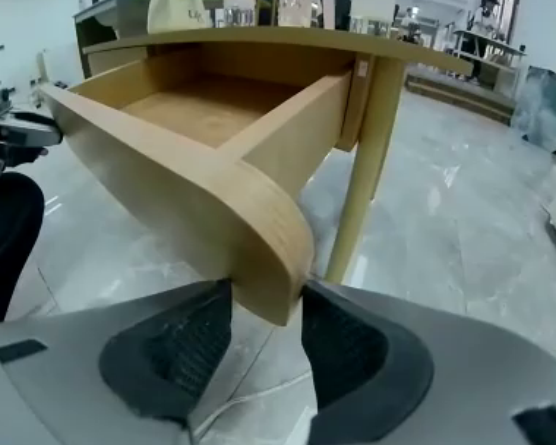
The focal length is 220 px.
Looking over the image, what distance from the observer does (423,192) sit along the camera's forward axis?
2.501 feet

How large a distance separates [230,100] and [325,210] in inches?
18.56

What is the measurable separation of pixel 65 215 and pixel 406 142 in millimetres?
1560

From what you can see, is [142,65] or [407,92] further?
[407,92]

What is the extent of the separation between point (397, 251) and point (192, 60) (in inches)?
26.78

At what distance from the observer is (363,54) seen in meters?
0.17

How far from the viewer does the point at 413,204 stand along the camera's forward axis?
0.71 m

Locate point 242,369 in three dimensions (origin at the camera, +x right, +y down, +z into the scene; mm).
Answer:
(-63, 276, 387)

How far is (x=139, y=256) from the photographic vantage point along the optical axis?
0.49 m

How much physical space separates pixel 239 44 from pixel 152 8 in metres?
0.20

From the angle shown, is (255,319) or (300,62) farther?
(255,319)

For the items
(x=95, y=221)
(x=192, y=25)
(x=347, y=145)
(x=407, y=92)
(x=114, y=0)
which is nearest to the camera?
(x=347, y=145)

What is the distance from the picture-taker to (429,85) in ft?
7.19

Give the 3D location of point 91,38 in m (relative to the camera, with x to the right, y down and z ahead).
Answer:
(-1.543, -1.407, 1.035)

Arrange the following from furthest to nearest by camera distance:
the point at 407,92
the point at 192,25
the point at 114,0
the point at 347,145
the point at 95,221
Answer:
the point at 407,92, the point at 114,0, the point at 95,221, the point at 192,25, the point at 347,145

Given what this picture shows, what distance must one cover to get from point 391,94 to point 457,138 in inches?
61.33

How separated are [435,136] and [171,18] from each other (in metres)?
1.54

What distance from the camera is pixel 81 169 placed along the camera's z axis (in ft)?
2.33

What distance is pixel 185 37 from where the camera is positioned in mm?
199

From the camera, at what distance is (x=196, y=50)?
1.098 ft

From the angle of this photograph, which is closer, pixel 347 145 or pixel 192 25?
pixel 347 145

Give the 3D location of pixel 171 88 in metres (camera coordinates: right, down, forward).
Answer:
(-0.200, -0.242, 0.333)

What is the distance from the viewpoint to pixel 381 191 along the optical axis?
75.6 centimetres
